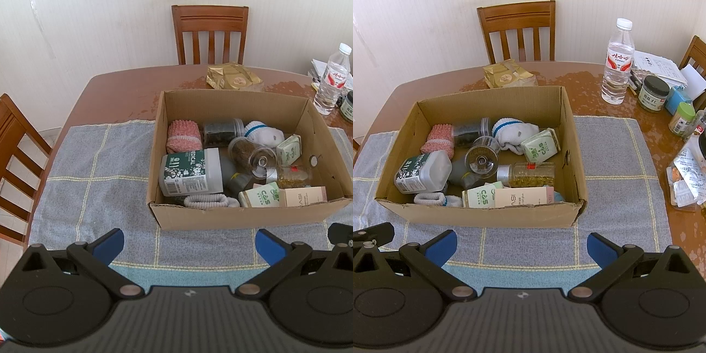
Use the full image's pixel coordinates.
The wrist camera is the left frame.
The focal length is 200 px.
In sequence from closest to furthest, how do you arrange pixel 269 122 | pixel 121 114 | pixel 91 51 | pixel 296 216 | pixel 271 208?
1. pixel 271 208
2. pixel 296 216
3. pixel 269 122
4. pixel 121 114
5. pixel 91 51

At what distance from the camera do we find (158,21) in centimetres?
83.0

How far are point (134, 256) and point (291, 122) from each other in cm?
39.9

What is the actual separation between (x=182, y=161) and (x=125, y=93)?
1.170 ft

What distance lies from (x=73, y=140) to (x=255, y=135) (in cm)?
40.2

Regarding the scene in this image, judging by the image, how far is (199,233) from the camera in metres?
0.305

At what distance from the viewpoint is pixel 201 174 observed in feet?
0.828

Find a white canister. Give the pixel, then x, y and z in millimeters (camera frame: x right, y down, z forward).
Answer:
(191,172), at (19, -5, 256)

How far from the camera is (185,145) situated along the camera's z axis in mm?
350

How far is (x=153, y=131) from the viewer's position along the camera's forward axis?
1.369 ft

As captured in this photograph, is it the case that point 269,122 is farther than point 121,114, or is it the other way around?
point 121,114

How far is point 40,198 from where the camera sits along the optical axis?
1.167 feet

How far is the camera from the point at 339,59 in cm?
30.2

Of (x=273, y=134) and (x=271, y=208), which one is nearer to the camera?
(x=271, y=208)

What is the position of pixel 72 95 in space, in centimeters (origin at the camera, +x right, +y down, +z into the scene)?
(-75.0, -57.7, 122.0)

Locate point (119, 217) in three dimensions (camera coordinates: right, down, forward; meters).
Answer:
(-0.097, 0.067, 0.324)

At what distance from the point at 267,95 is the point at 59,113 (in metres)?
1.541

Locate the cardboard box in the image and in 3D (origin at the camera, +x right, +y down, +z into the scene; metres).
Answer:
(246, 217), at (0.087, 0.051, 0.236)

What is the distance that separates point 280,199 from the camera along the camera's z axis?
25.9cm
